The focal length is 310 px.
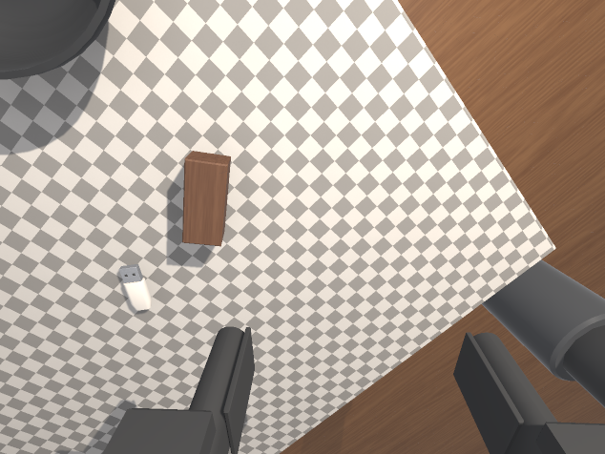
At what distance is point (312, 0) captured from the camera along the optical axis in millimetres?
169

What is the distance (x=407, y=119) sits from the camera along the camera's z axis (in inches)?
8.02

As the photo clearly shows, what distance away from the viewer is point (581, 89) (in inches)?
39.64

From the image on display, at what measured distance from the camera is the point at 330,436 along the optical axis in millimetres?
1614

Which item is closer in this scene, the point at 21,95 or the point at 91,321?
the point at 21,95

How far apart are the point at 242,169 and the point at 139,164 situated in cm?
6.4

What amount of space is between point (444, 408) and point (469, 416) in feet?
0.638

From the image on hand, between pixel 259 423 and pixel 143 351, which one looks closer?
pixel 143 351

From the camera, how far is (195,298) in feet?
0.788

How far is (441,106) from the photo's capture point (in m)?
0.203

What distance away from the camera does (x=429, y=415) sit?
164.9 cm

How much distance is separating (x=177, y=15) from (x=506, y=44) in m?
1.100

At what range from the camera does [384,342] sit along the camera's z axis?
0.943 feet

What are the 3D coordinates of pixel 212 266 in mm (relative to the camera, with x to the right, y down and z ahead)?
(-67, 29, 231)

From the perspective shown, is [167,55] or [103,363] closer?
[167,55]

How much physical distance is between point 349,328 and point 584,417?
2514 mm

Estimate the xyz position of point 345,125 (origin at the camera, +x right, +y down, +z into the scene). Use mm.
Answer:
(28, -66, 200)
